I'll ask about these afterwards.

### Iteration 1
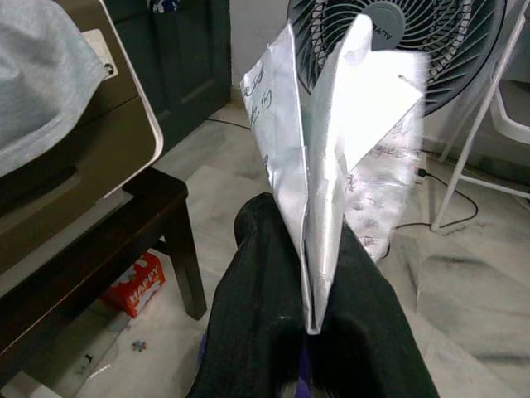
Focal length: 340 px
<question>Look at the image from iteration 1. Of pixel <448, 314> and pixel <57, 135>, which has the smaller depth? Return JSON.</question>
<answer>{"answer": "pixel <57, 135>"}</answer>
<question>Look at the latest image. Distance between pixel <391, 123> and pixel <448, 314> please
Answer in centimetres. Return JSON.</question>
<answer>{"answer_cm": 98.5}</answer>

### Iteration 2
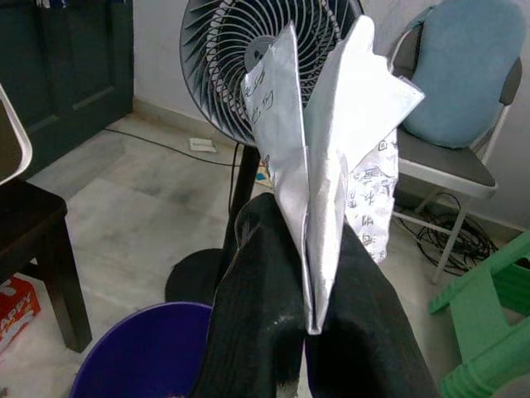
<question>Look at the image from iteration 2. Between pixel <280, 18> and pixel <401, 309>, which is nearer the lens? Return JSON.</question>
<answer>{"answer": "pixel <401, 309>"}</answer>
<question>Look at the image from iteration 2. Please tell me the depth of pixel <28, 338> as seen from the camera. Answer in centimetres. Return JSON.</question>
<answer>{"answer_cm": 75.5}</answer>
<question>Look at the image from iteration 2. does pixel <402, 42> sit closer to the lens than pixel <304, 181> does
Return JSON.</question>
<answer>{"answer": false}</answer>
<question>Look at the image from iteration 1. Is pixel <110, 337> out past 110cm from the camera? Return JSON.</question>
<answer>{"answer": false}</answer>
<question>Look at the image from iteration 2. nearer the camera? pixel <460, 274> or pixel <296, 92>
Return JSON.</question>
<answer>{"answer": "pixel <296, 92>"}</answer>
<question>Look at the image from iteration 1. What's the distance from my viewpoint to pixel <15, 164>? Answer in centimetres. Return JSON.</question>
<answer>{"answer_cm": 28.4}</answer>
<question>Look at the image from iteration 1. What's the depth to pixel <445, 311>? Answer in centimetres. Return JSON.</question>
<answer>{"answer_cm": 88.6}</answer>
